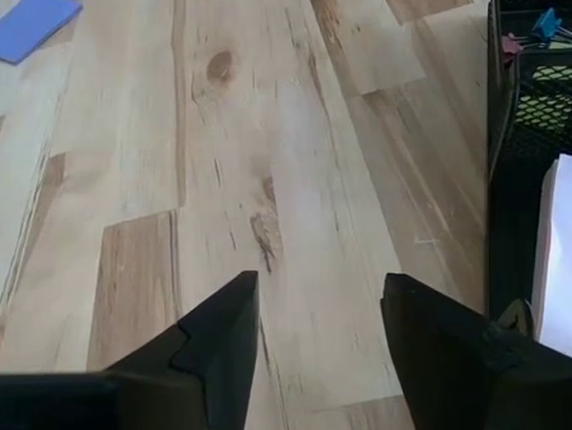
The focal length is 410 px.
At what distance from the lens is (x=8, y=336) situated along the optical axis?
0.605 ft

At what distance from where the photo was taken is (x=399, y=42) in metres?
0.23

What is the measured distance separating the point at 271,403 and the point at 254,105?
154mm

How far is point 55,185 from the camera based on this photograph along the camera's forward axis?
0.763ft

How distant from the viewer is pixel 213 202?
0.655 ft

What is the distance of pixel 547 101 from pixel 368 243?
79 mm

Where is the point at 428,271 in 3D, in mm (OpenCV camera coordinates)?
(54, 21, 157)

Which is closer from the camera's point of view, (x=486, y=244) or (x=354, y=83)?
(x=486, y=244)

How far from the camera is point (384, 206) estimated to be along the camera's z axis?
0.18 meters

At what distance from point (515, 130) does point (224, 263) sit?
123 millimetres

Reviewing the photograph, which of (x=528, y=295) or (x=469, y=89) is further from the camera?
(x=469, y=89)

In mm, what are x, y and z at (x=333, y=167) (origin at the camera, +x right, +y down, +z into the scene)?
(22, -22, 195)

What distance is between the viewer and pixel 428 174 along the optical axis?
0.18 metres

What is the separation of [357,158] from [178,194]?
3.48 inches

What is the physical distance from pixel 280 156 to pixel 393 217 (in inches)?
2.53

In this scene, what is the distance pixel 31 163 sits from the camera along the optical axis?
0.25m

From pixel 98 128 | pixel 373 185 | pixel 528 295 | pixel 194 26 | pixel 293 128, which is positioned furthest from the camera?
pixel 194 26

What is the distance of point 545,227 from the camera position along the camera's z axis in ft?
0.44

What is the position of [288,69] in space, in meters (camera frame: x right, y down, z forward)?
(0.002, -0.084, 0.242)

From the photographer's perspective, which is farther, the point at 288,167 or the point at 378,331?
the point at 288,167

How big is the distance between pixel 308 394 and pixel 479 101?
15.3 cm

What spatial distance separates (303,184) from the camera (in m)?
0.19

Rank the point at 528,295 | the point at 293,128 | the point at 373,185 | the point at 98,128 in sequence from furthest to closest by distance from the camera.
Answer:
the point at 98,128, the point at 293,128, the point at 373,185, the point at 528,295
